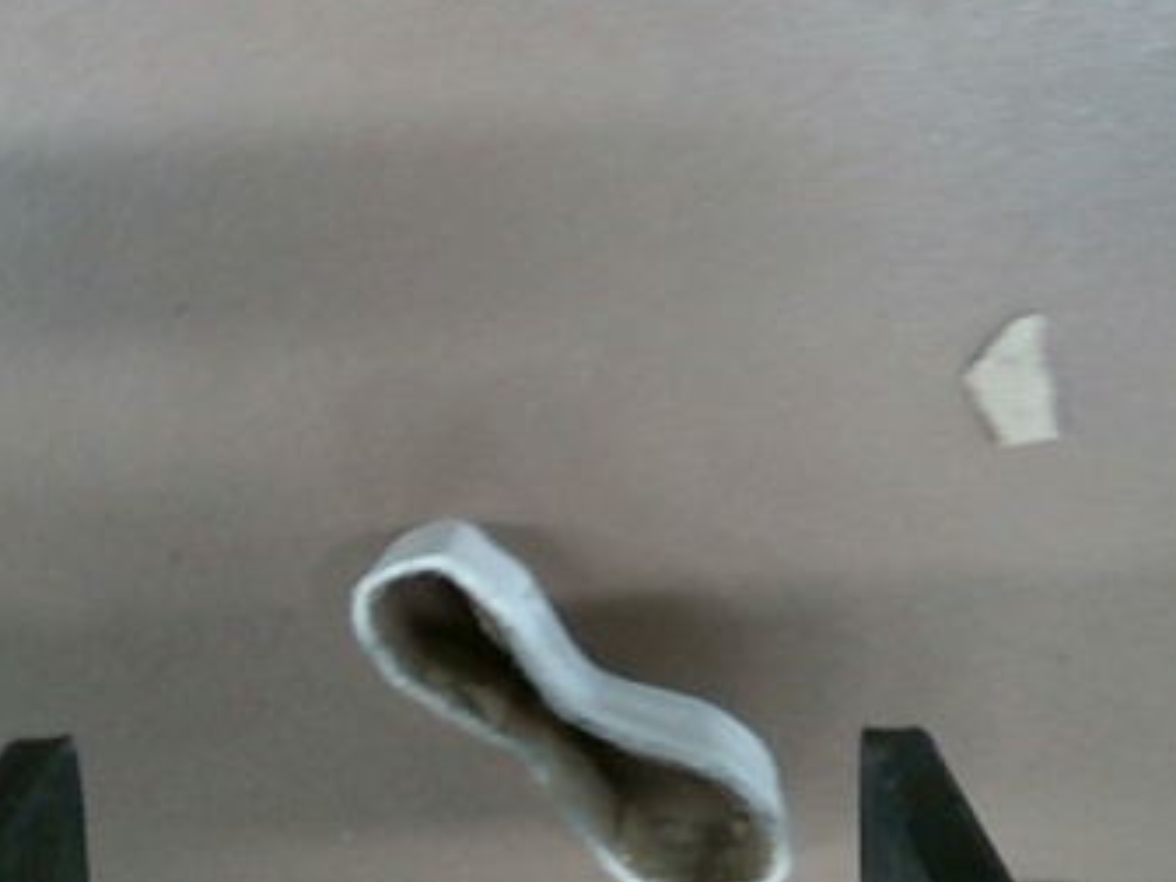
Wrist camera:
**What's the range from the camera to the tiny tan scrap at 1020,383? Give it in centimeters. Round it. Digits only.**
20

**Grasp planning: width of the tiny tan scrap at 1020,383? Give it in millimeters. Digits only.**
12

